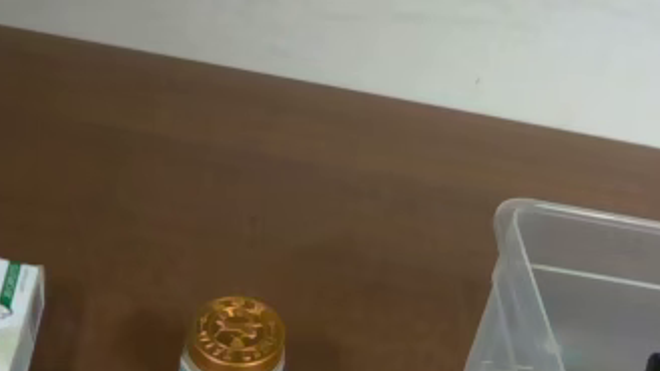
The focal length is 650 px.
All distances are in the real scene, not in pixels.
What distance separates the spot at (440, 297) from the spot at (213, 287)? Around 5.2 inches.
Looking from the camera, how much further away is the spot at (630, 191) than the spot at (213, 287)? Approximately 7.6 inches.
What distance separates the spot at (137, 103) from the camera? Estimated at 20.6 inches.
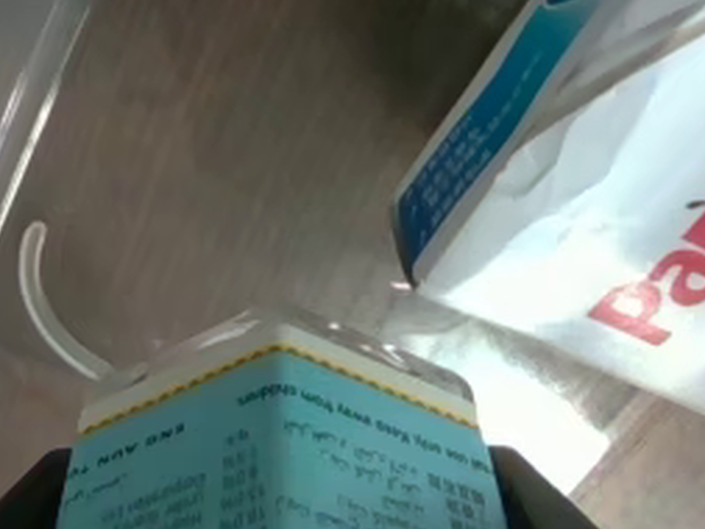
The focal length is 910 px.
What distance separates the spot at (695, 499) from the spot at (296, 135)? Around 4.1 inches.
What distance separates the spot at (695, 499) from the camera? Estimated at 6.9 inches.
